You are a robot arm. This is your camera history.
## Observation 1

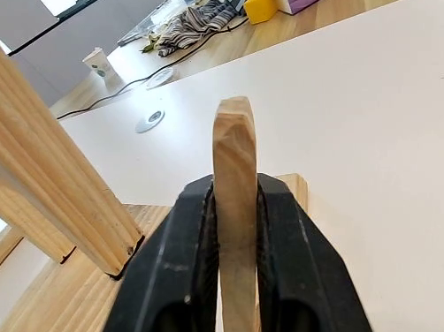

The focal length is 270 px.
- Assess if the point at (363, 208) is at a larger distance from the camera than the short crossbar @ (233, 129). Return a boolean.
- true
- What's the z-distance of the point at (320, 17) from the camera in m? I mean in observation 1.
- about 0.486 m
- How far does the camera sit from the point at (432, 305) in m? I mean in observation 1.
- about 0.124 m
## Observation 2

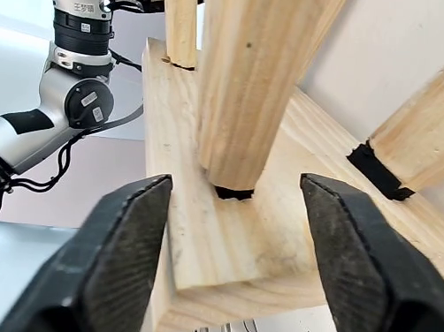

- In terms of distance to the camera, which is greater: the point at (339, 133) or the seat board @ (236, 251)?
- the point at (339, 133)
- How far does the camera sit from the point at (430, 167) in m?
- about 0.125 m
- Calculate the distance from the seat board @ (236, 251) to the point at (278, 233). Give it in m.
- about 0.020 m
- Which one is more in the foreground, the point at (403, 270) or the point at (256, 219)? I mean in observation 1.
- the point at (256, 219)
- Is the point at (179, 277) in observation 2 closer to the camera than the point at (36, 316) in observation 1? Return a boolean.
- true
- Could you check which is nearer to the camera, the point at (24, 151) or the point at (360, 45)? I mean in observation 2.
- the point at (360, 45)
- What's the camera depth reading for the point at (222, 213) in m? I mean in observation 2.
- about 0.107 m
